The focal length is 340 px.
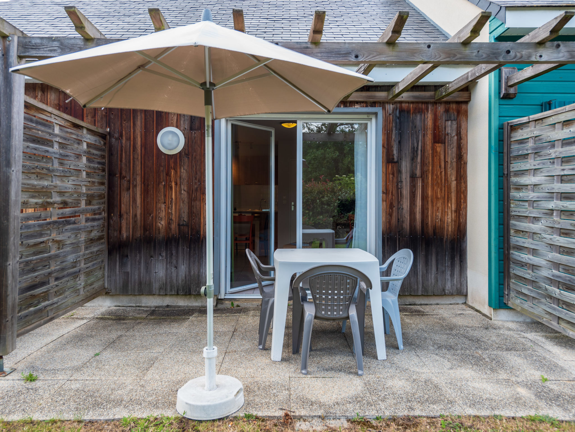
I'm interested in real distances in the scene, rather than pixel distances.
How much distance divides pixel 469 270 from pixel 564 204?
154cm

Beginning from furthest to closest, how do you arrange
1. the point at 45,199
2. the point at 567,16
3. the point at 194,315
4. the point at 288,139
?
the point at 288,139
the point at 194,315
the point at 45,199
the point at 567,16

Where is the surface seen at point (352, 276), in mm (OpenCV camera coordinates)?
(486, 451, 2533)

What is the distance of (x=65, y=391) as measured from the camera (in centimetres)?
229

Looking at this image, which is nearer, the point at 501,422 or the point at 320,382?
the point at 501,422

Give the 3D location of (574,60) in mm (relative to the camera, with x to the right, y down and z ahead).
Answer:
(2277, -1235, 2701)

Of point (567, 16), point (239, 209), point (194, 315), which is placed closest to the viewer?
point (567, 16)

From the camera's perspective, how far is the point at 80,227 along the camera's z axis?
3602 mm

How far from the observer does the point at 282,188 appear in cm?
757

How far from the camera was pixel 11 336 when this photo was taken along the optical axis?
2.60m

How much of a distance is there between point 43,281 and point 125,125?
6.85 ft

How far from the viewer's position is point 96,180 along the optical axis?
3.94m

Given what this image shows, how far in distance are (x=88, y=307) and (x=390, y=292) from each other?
364 centimetres

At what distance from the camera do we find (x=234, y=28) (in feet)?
8.25

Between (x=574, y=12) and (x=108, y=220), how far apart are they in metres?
4.85

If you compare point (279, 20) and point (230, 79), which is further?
point (279, 20)

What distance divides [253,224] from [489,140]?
327 centimetres

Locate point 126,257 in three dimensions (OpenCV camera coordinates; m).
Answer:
(-2.02, 0.52, 4.27)

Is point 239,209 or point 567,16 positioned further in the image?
point 239,209

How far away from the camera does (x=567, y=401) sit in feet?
7.15

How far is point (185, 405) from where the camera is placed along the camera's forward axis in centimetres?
203

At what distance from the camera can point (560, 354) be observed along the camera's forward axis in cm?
288

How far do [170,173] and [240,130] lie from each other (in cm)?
110
